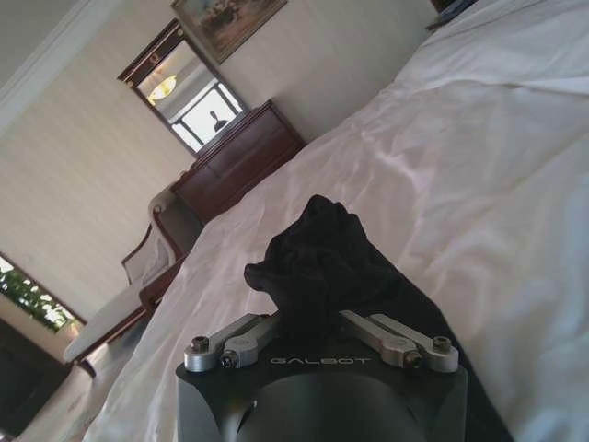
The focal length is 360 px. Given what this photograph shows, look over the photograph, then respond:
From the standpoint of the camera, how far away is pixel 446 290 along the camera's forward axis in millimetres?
376

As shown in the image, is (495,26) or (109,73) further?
(109,73)

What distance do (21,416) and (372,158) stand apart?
4776 mm

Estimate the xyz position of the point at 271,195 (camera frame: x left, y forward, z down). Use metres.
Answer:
(0.068, 1.238, -0.099)

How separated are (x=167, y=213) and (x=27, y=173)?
1.665 meters

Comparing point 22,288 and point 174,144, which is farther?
point 22,288

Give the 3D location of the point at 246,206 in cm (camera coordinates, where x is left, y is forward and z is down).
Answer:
(16.9, 136.8, -6.8)

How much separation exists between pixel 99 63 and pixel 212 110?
105.3cm

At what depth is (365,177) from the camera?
776 mm

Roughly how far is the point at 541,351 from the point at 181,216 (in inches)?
125.51

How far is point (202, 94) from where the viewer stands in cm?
322.3

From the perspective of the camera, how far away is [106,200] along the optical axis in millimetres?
3607

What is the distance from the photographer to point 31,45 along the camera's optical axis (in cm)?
298.6

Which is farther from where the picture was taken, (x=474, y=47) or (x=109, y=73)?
(x=109, y=73)

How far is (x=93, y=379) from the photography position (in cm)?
345.5

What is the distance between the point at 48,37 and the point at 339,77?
8.214 feet

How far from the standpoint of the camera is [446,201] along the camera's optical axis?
492 millimetres

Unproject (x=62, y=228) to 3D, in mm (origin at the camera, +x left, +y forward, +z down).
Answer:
(2367, 3710, 41)

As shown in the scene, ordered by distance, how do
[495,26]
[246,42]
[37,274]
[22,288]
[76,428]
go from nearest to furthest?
[495,26] → [76,428] → [246,42] → [37,274] → [22,288]

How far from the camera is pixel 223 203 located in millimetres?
3116

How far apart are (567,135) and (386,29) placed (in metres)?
3.113

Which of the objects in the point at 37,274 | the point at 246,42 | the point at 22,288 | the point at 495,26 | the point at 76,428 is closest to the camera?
the point at 495,26

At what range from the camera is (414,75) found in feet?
3.744
